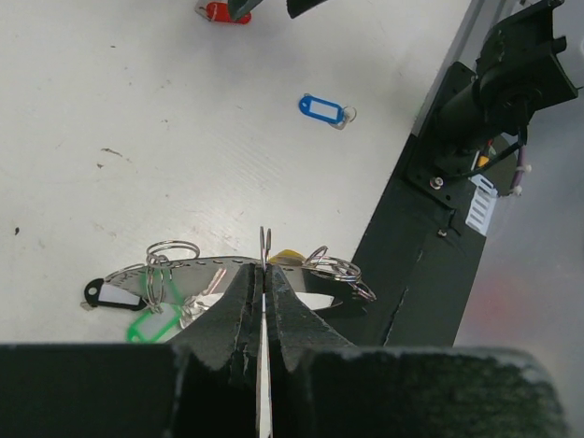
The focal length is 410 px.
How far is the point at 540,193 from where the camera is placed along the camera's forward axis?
1.677 feet

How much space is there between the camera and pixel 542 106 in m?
0.377

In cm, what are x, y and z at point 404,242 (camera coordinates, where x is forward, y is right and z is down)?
(41.6, 11.3, 2.4)

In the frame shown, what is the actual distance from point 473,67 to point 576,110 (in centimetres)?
18.1

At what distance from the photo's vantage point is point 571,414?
1.397 feet

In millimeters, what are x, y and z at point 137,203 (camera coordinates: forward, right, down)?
(332, -129, -13)

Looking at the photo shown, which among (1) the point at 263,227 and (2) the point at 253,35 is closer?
(1) the point at 263,227

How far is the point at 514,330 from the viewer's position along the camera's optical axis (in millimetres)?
433

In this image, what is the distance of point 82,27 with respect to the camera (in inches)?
14.22

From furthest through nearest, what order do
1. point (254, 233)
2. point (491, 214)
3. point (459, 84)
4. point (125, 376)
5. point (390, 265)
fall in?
1. point (459, 84)
2. point (491, 214)
3. point (390, 265)
4. point (254, 233)
5. point (125, 376)

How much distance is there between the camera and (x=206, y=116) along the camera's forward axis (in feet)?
1.242

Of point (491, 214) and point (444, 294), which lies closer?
point (444, 294)

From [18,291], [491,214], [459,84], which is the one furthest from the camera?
[459,84]

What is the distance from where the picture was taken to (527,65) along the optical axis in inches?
13.70

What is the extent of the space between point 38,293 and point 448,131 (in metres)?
0.421

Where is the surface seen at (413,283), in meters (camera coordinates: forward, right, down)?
(0.405, 0.119, 0.064)

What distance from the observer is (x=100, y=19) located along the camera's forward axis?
0.370 metres

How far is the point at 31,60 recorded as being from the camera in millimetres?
335

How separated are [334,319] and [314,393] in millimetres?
343

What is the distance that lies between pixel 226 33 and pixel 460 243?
0.330 meters

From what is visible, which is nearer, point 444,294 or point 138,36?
point 138,36

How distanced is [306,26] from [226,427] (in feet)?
1.542

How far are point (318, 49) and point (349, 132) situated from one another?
0.103m
